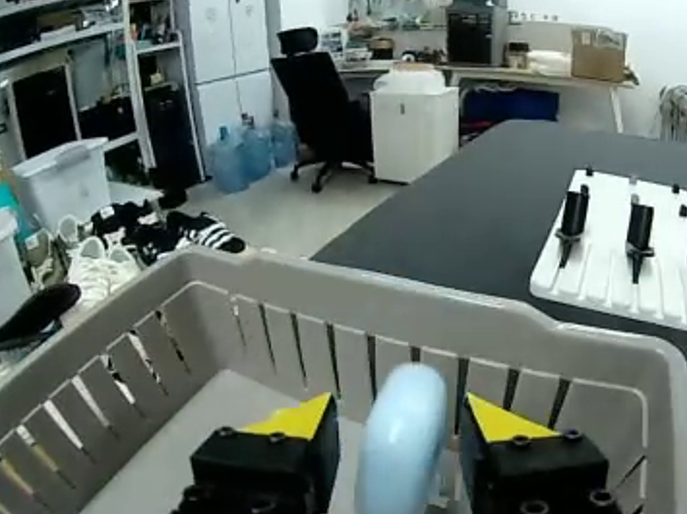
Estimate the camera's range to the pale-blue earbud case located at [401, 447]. 89 mm
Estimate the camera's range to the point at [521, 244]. 335 mm
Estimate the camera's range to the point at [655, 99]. 2228 mm
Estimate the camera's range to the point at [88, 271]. 684 mm
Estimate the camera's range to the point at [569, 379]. 130 mm
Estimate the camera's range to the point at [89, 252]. 749 mm
